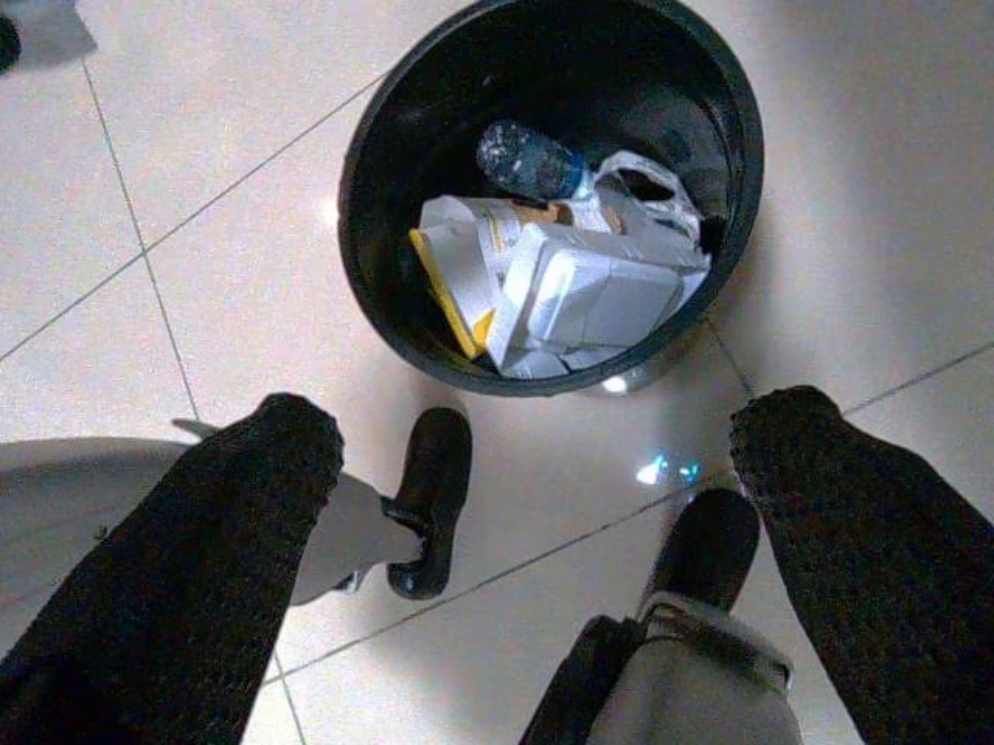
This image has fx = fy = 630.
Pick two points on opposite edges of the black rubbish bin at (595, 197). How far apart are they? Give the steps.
True size ≈ 24.4 cm
Endpoints: (340, 197), (758, 197)
Apparent size = 758 - 340 = 418 px
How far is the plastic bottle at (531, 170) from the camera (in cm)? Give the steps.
True size ≈ 4.5 cm
Endpoints: (519, 195), (547, 138)
Apparent size = √((547 - 519)² + (195 - 138)²) = 64 px
Distance = focal length · true size / apparent size = 630 · 4.5 / 64 = 44.3 cm
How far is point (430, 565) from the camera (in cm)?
57.4
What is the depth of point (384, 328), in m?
0.392
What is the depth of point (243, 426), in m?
0.089
